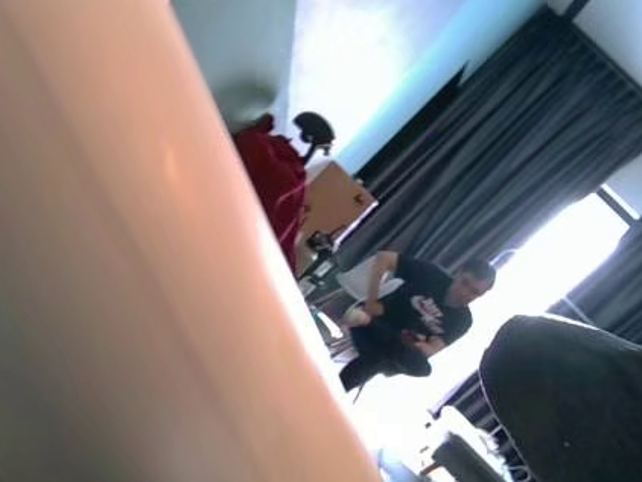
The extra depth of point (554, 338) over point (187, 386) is 3.3 cm.
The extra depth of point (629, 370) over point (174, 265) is 2.1 cm.
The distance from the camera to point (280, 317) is 6.1 cm.
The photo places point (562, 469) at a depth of 7.9 cm.
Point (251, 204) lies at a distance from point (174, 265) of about 1.2 cm.
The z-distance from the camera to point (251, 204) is 6.2 cm.
